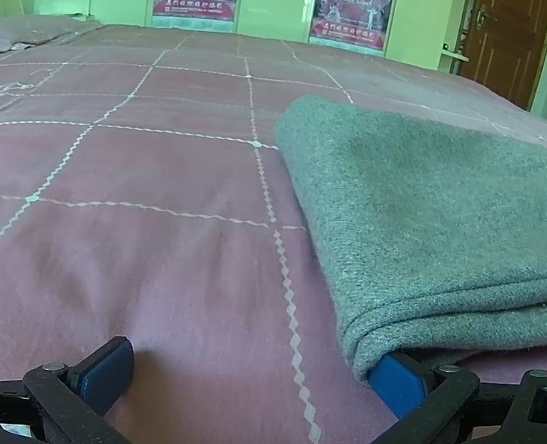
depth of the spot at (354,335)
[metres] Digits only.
0.132

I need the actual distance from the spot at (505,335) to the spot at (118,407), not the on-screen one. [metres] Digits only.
0.141

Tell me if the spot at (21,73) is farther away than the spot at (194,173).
yes

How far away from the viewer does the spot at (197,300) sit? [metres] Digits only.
0.167

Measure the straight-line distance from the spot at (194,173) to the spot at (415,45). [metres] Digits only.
2.050

